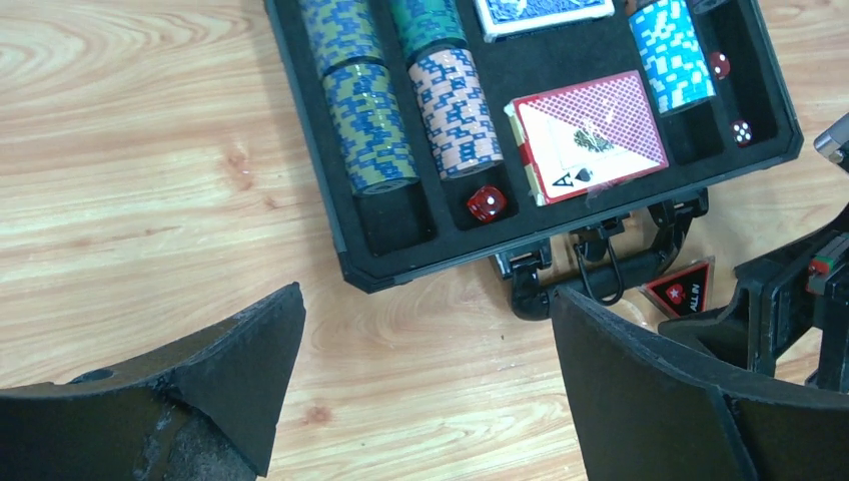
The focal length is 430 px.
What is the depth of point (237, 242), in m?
0.280
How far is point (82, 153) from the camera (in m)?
0.268
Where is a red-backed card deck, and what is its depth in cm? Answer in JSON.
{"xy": [591, 135], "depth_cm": 26.4}
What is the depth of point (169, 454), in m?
0.071
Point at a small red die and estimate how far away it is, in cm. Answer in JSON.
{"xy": [487, 203], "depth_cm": 26.2}
